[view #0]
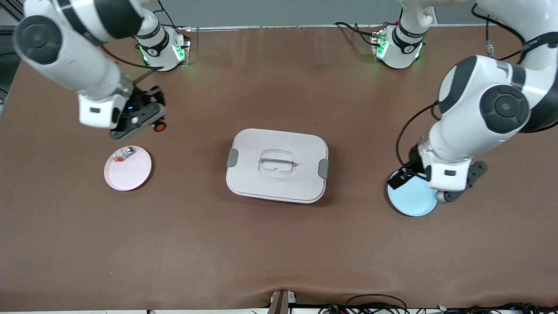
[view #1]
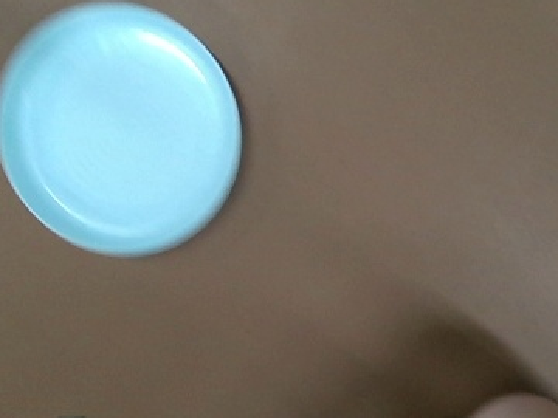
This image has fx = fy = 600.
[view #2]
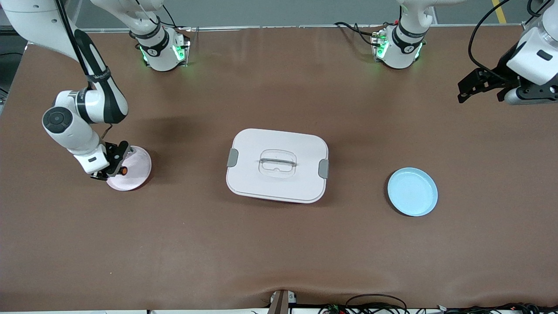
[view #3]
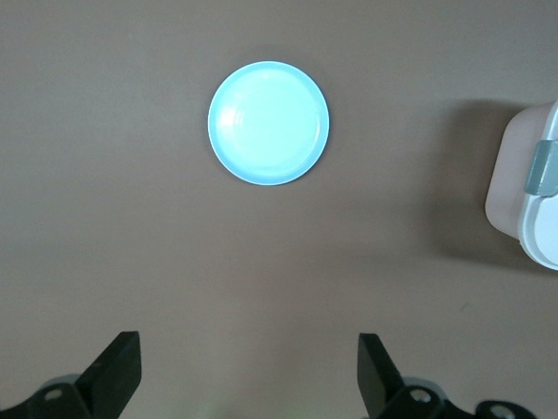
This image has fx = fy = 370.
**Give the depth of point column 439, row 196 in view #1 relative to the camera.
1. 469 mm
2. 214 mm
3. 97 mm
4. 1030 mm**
1

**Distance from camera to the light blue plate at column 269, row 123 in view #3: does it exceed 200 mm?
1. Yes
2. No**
1

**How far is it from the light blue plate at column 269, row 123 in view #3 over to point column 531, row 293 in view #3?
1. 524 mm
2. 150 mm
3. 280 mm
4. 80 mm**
1

